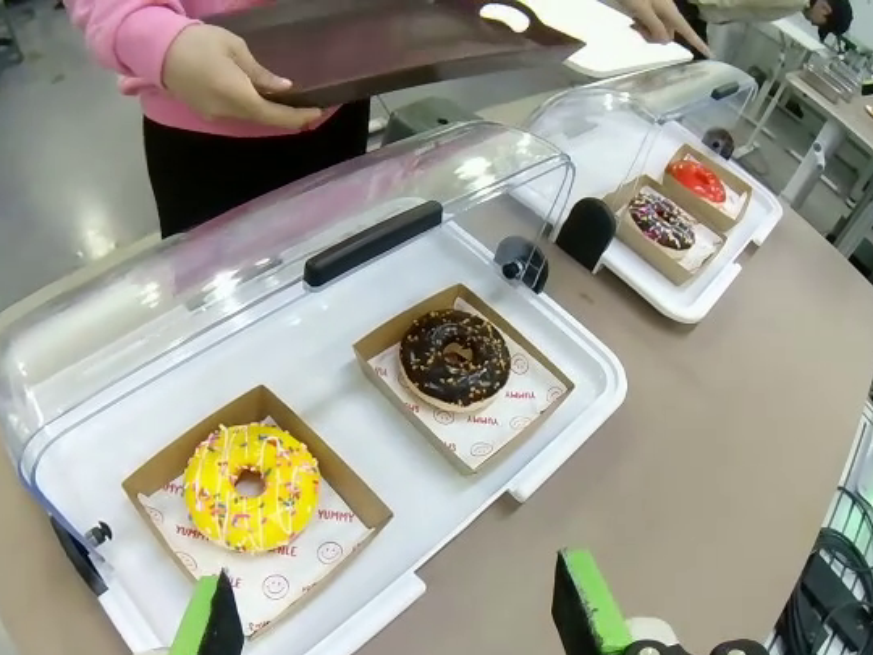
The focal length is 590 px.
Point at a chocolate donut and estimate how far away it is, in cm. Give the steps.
Pixel: (453, 356)
Edge pixels: (404, 334), (504, 384)
Apparent size = √((504 - 404)² + (384 - 334)²) = 112 px
Real size ≈ 9.2 cm
Distance from the camera = focal length · real size / apparent size = 590 · 9.2 / 112 = 48.5 cm
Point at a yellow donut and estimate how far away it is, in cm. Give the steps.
Pixel: (244, 524)
Edge pixels: (185, 488), (319, 488)
Apparent size = 319 - 185 = 134 px
Real size ≈ 9.3 cm
Distance from the camera = focal length · real size / apparent size = 590 · 9.3 / 134 = 40.9 cm
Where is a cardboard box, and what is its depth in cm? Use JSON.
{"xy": [388, 332], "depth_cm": 48.5}
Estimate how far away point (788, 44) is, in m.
2.177
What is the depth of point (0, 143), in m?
2.043
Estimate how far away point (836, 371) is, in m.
0.598
